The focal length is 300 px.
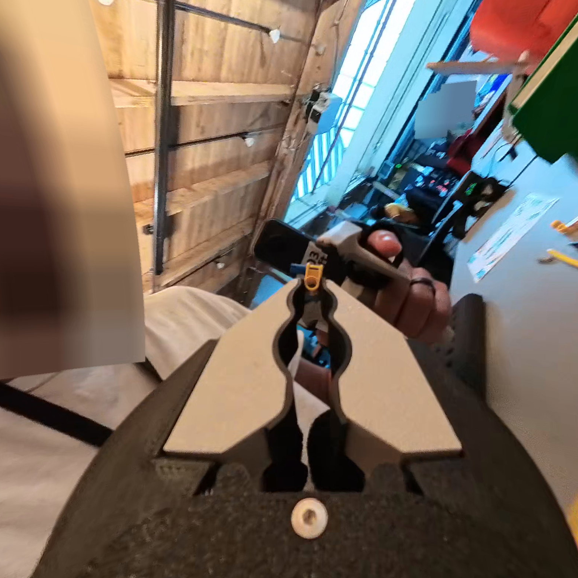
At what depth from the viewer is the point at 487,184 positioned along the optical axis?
61.0cm

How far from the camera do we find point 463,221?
0.665m

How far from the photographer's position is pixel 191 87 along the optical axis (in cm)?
330.1

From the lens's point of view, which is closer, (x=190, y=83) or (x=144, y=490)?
(x=144, y=490)

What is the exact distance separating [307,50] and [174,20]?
296.9 centimetres

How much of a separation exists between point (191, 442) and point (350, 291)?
0.631 feet

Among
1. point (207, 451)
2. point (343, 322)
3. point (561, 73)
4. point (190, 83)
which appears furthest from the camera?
point (190, 83)

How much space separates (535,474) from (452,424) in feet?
0.055

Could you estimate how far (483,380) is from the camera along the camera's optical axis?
244mm

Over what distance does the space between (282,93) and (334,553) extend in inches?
203.95

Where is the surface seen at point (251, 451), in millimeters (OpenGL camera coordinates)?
(-8, -37, -65)

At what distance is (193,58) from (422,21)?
421.6cm

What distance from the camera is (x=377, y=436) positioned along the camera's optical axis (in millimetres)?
62

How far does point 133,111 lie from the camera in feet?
10.331

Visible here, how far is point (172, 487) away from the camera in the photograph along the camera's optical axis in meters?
0.057

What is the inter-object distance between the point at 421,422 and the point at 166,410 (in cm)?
6.1

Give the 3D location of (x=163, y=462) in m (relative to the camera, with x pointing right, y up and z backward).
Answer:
(-0.026, -0.037, -0.061)

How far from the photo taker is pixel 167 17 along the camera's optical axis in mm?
2411

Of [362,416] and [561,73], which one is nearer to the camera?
[362,416]

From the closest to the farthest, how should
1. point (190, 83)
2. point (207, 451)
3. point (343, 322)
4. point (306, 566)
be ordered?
point (306, 566), point (207, 451), point (343, 322), point (190, 83)

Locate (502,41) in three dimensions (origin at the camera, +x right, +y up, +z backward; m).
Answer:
(0.536, 0.608, -0.754)

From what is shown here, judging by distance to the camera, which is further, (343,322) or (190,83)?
(190,83)

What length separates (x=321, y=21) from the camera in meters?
4.414
